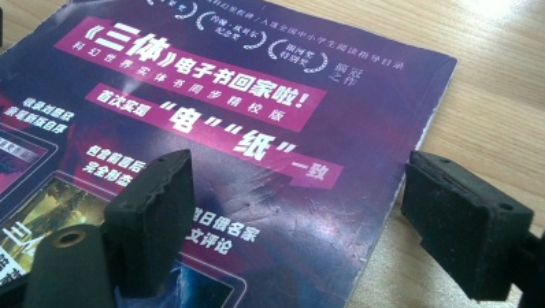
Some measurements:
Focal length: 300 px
What's the range from the camera to the magazine at 258,145 in centimetres? Answer: 11.3
How far off is the spot at 290,242 from whoever took this picture in centimetres? Answer: 9.4
Find the depth of the spot at 162,186. Measure in centimetres. Answer: 6.4
